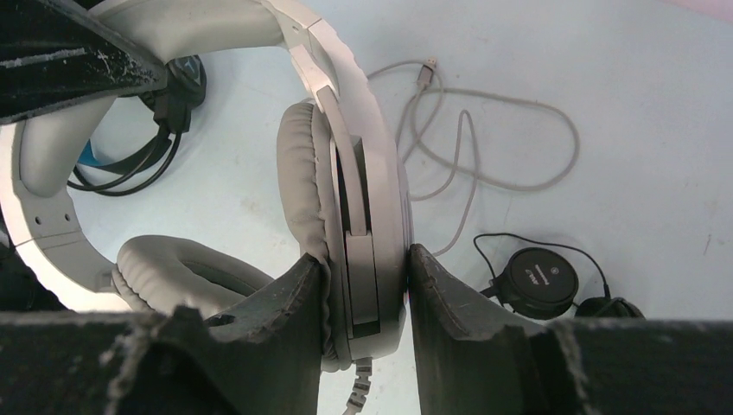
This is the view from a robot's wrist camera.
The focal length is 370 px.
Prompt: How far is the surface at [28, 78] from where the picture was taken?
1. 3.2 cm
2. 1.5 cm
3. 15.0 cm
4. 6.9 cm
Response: 3.

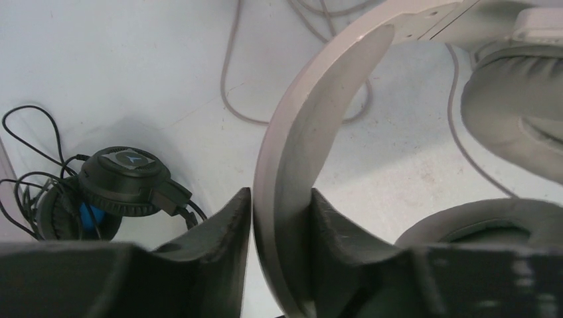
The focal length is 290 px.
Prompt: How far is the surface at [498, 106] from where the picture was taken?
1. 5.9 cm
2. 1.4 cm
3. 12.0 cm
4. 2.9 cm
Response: 3.

